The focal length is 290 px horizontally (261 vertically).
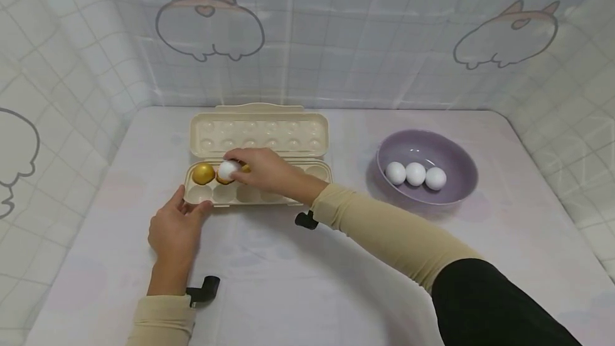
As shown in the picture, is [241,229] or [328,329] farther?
[241,229]

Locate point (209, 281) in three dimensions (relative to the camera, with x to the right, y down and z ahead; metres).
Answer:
(-0.166, 0.200, 0.502)

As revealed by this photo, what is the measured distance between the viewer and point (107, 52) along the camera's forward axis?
23.20 inches

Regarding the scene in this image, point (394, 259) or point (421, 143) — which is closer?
point (394, 259)

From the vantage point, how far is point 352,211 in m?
0.42

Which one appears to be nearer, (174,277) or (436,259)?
(436,259)

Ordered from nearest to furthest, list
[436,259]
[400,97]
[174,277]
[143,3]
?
[436,259]
[174,277]
[143,3]
[400,97]

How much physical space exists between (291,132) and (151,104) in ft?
1.39

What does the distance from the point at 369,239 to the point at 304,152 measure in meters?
0.30

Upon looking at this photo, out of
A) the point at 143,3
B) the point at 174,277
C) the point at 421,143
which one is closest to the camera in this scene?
the point at 174,277

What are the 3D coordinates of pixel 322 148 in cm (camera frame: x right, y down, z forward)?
(3.4, -6.0, 65.5)

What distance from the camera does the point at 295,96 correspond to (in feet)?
2.41

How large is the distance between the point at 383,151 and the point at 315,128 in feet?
0.55

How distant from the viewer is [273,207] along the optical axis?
1.961 ft

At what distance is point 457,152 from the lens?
0.63 meters

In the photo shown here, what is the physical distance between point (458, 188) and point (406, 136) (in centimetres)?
16.2

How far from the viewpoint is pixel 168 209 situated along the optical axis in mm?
501

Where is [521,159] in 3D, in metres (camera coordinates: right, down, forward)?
(0.522, -0.036, 0.723)

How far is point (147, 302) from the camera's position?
42.7cm

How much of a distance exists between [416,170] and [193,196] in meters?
0.47

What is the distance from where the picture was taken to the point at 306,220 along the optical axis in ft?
1.68

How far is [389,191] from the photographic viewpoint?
64.5cm

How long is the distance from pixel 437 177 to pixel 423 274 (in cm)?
31.1
